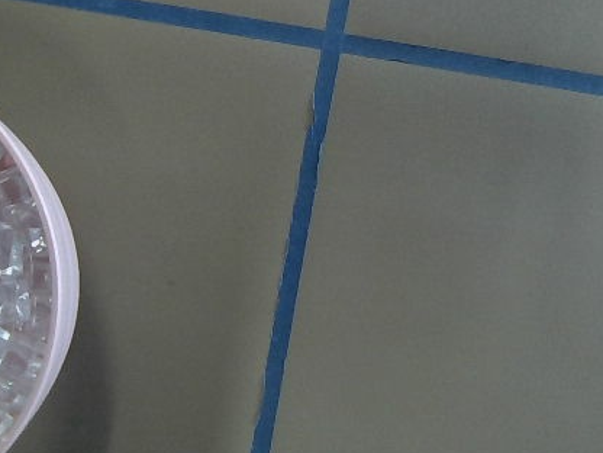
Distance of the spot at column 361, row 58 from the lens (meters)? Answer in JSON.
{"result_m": 0.36}
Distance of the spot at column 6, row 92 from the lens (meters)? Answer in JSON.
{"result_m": 0.36}
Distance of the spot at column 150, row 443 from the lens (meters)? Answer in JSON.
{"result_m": 0.36}
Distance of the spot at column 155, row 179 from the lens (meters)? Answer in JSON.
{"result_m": 0.36}
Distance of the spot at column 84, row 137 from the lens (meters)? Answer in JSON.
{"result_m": 0.36}
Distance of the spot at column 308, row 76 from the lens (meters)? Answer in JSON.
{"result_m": 0.36}
